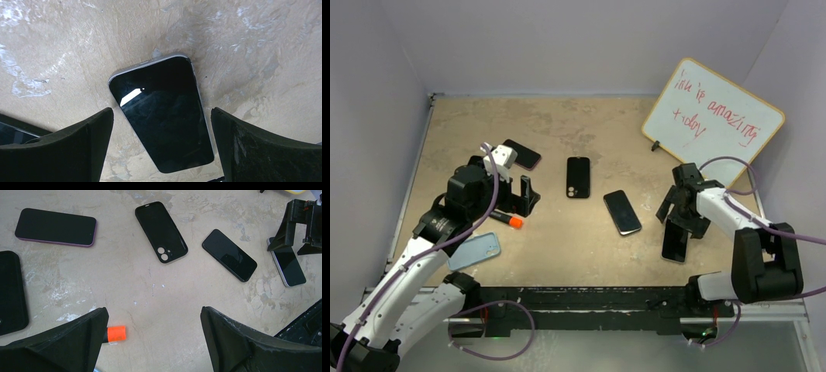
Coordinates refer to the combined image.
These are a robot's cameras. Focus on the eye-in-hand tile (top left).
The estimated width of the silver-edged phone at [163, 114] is seventy millimetres.
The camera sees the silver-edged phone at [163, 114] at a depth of one hundred fifty-five millimetres.
